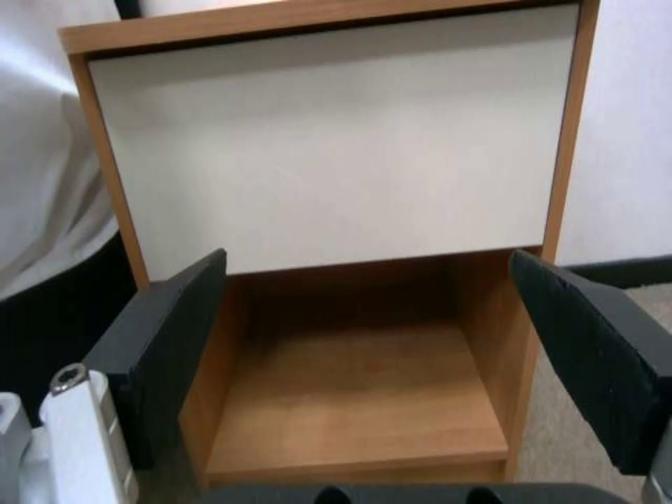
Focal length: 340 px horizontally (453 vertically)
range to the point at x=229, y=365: 53 cm.
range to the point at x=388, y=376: 51 cm.
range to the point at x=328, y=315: 63 cm.
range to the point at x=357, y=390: 50 cm.
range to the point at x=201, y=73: 23 cm.
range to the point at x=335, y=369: 53 cm.
